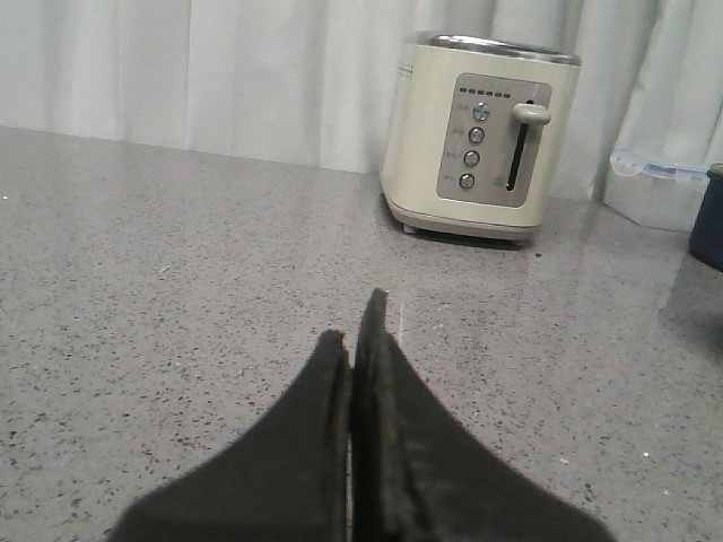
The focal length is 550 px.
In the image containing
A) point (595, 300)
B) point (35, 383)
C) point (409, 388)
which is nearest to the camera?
point (409, 388)

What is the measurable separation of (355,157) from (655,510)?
0.605m

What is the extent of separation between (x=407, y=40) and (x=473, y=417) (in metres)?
0.407

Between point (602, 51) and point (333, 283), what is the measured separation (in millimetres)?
526

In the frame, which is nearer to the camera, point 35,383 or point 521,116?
point 35,383

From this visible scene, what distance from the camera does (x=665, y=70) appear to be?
0.729 m

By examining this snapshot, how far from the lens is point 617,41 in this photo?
2.339 feet

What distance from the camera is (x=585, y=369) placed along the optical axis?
0.334 meters

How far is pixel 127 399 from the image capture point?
0.838ft

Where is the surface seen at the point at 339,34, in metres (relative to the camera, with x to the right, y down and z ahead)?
(-0.030, -0.273, 0.718)

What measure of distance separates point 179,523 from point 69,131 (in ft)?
2.667

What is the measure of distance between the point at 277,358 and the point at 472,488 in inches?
9.75

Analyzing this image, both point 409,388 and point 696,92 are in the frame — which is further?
point 696,92

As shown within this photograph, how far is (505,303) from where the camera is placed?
16.20 inches

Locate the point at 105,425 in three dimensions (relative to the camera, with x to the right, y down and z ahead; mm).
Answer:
(-109, 76, 238)

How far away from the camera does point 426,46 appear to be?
0.479 meters

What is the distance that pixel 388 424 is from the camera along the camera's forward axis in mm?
83

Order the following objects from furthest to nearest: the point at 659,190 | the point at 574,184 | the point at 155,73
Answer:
the point at 574,184
the point at 155,73
the point at 659,190

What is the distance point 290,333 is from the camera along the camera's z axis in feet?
1.081

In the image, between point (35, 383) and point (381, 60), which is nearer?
point (35, 383)

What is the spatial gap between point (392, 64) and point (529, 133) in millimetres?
311

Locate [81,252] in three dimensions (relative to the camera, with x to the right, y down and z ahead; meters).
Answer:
(-0.201, 0.005, 0.401)

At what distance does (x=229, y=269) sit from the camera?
0.406 meters
